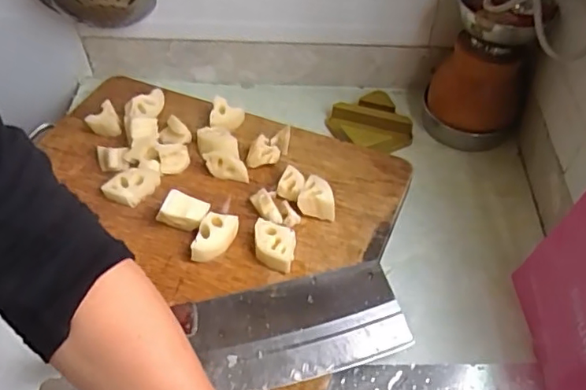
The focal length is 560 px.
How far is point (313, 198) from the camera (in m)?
0.574
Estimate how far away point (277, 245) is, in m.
0.539
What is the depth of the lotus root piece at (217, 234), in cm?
55.6
